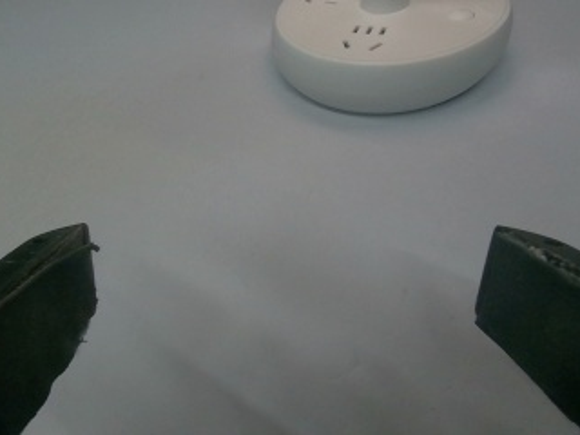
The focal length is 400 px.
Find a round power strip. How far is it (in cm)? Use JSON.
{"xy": [376, 57], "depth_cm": 17.4}
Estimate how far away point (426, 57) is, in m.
0.168
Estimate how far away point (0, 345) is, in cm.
6.0
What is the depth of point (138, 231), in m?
0.172
